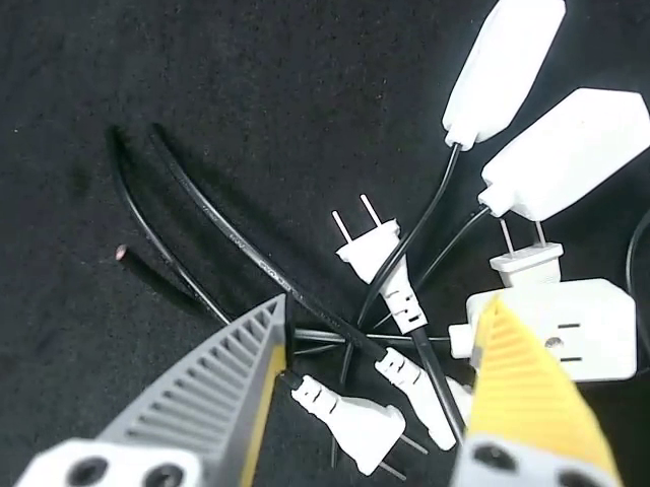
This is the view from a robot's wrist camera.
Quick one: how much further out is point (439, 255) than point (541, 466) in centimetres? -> 10.1 cm
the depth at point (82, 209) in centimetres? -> 18.3 cm
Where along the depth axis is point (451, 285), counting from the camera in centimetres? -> 17.9 cm
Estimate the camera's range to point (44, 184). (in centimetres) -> 18.4 cm
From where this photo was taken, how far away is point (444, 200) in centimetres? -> 18.1 cm
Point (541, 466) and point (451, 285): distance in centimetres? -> 11.0 cm
